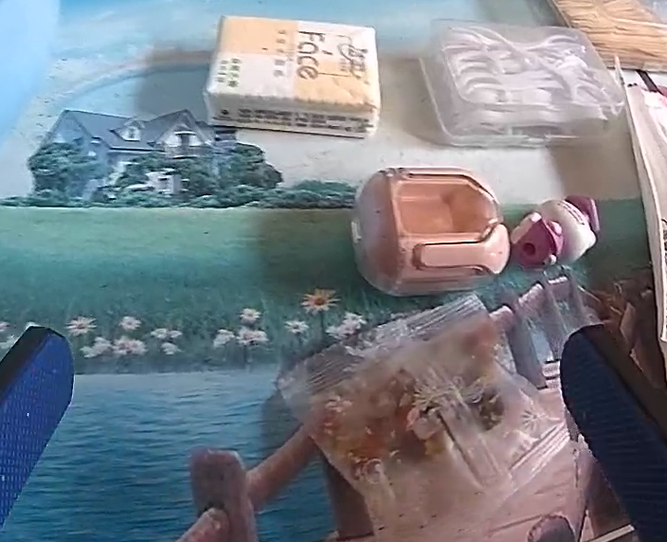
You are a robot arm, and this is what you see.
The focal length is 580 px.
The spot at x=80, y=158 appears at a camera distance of 0.200m.
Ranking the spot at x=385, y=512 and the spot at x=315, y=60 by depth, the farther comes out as the spot at x=315, y=60.
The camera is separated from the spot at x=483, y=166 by 0.218m.
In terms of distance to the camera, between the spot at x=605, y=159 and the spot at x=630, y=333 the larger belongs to the spot at x=605, y=159.
